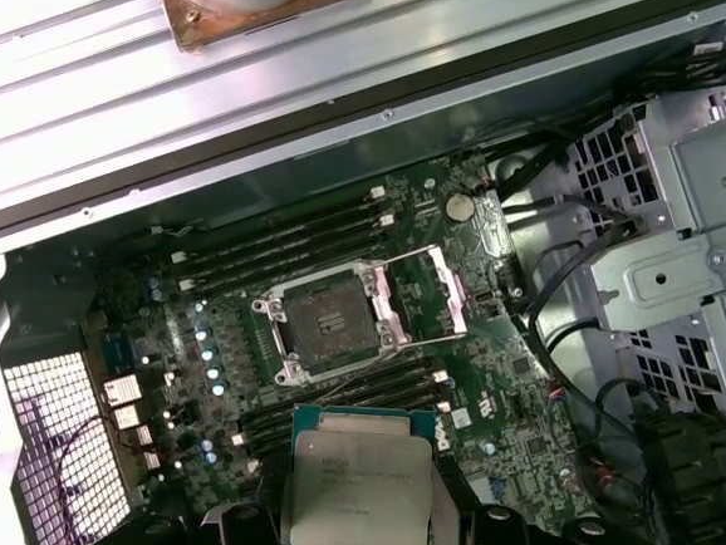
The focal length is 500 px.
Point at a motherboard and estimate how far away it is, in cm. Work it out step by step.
Position in the image: (372, 293)
Edges: (123, 437), (521, 339)
Size in pixels = √((521 - 123)² + (437 - 339)²) = 410 px
Real size ≈ 29.1 cm
Distance from the camera = focal length · real size / size in pixels = 500 · 29.1 / 410 = 35.5 cm
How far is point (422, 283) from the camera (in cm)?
36.1
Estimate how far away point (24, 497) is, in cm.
22.7
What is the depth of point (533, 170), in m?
0.368
